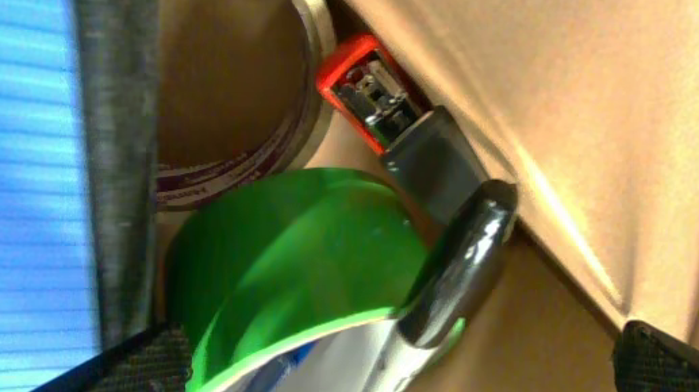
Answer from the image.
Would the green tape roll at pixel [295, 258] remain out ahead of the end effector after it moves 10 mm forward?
yes

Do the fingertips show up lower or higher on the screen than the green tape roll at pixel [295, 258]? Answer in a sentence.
In the picture, the fingertips appear lower than the green tape roll at pixel [295, 258].

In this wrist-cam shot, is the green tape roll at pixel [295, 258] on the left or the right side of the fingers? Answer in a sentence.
In this image, the green tape roll at pixel [295, 258] sits on the gripper's left.

